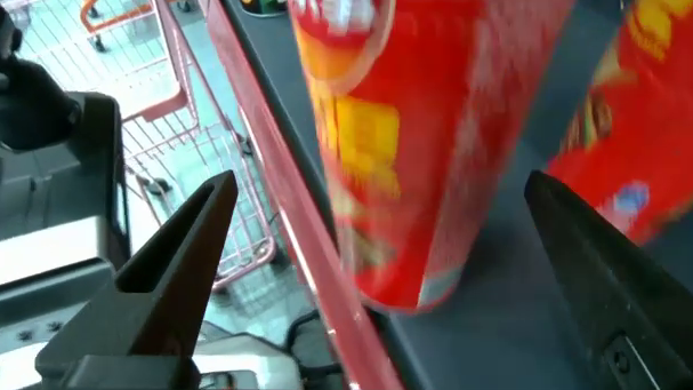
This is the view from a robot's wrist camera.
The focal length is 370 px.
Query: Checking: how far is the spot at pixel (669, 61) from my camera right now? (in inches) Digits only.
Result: 5.2
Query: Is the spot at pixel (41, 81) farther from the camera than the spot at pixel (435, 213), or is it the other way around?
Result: spot at pixel (41, 81)
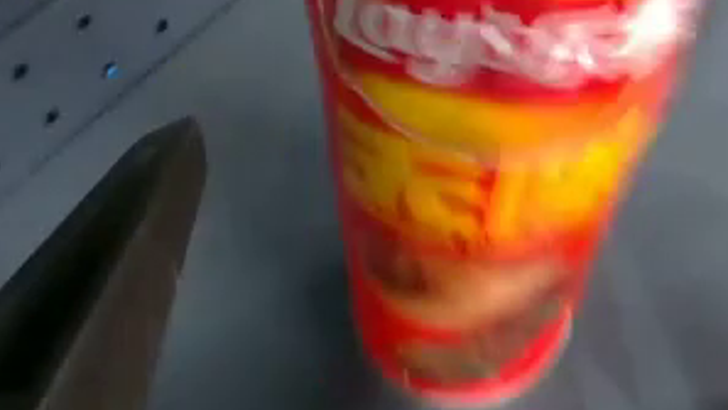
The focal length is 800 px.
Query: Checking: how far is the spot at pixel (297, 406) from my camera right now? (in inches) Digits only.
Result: 9.5
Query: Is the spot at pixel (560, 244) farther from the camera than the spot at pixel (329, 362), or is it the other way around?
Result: spot at pixel (329, 362)
